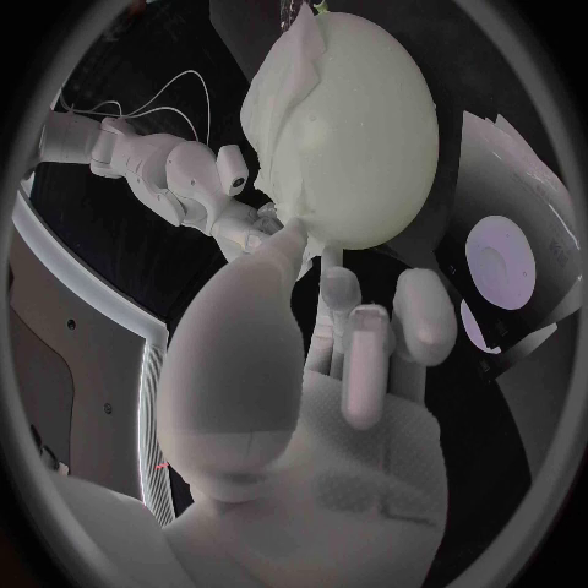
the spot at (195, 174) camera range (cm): 20.6
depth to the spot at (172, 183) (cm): 19.4
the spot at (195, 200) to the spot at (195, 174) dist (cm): 3.4
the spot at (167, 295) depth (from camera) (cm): 128.4
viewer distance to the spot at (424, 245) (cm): 20.4
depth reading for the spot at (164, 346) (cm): 133.5
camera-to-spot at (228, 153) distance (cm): 21.0
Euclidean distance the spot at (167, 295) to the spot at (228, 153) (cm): 153.7
